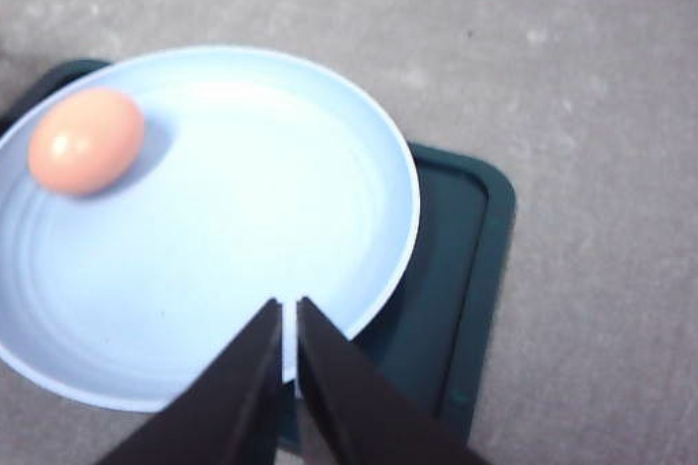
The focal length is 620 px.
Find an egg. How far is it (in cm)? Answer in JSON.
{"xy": [88, 138], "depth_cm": 28.0}
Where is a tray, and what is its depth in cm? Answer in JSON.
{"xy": [426, 341], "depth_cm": 25.1}
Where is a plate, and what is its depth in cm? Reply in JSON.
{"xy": [270, 186], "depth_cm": 30.0}
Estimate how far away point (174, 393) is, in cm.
22.6
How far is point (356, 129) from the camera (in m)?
0.305
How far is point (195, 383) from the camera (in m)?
0.088
